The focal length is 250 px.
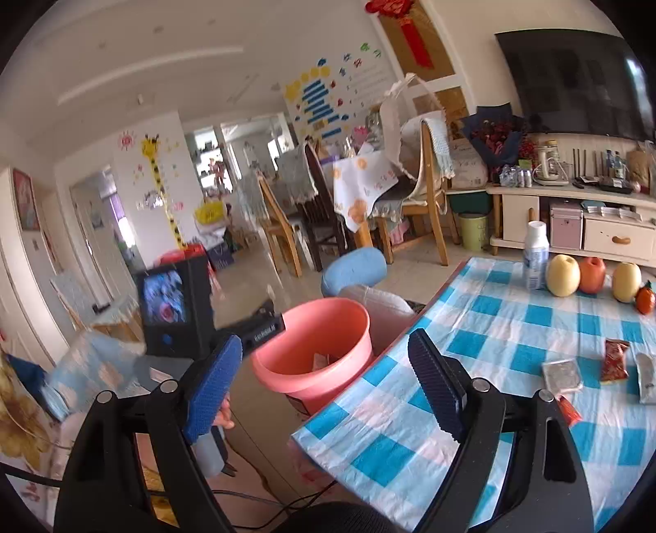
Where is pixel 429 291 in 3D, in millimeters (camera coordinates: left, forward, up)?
(-577, 1296, -132)

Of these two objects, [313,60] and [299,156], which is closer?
[299,156]

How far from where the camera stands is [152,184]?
8.477 ft

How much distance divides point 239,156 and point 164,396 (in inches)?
196.76

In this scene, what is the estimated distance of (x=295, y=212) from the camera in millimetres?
1944

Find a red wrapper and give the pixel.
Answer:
[614, 361]

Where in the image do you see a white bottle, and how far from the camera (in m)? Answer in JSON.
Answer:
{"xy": [535, 260], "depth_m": 0.356}

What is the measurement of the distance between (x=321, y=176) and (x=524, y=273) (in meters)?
1.265

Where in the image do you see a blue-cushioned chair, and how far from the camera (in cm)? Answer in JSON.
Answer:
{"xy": [354, 272], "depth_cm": 78.4}

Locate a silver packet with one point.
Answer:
(562, 375)

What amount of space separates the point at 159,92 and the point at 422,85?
9.208ft

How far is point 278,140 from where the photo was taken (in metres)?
4.586

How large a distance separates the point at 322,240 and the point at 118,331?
1959 mm

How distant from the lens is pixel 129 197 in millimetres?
2413

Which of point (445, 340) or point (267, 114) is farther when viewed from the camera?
point (267, 114)

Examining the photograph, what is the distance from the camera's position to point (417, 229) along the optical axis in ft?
6.665

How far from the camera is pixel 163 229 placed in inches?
108.32

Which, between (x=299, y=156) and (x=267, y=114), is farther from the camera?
(x=267, y=114)

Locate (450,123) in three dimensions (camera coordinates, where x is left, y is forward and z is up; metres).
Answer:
(-0.893, 1.402, 1.018)

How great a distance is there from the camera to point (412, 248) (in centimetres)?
185.0

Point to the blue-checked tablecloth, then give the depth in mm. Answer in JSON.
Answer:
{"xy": [512, 340], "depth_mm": 308}

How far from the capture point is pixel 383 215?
5.137ft
